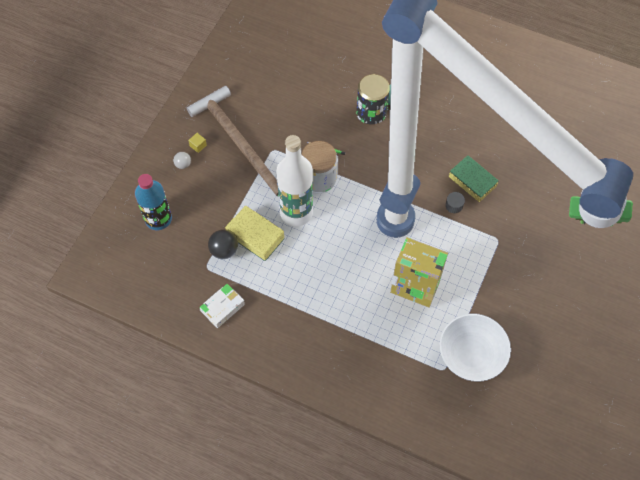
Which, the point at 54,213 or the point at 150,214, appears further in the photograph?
the point at 54,213

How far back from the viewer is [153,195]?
195.5cm

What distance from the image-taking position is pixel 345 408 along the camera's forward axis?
1.89 metres

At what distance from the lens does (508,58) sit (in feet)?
7.51

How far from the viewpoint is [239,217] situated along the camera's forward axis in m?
2.04

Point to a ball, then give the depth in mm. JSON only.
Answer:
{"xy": [222, 244], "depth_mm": 1988}

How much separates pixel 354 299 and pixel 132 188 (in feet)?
1.92

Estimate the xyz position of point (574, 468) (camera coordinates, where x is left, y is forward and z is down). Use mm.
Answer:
(-514, 1836, 462)

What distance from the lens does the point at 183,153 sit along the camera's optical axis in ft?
6.96

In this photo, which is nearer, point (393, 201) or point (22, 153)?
point (393, 201)

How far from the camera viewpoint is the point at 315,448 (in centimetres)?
267.8

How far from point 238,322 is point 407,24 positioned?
81.7 centimetres

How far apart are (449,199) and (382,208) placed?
157 millimetres

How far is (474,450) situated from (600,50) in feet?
6.49

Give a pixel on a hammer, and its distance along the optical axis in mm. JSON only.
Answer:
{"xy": [233, 133], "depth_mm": 2161}

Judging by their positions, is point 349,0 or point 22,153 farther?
point 22,153

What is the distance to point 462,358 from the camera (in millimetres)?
1935

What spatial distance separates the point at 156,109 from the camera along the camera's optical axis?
10.523ft

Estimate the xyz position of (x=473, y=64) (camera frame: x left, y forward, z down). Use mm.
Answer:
(-243, 1436, -277)
